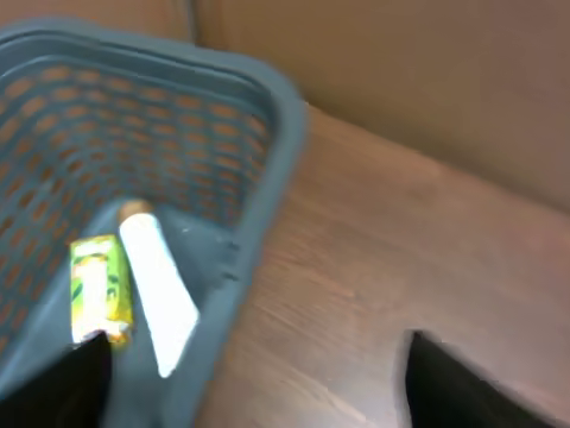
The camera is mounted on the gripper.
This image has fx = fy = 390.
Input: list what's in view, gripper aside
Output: basket, small packet, white tube-like item, brown wooden-looking surface
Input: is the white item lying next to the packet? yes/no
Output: yes
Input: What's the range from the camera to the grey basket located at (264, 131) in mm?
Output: Close to 320 mm.
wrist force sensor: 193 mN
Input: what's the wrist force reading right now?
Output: 193 mN
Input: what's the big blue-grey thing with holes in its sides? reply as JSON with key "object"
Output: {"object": "basket"}
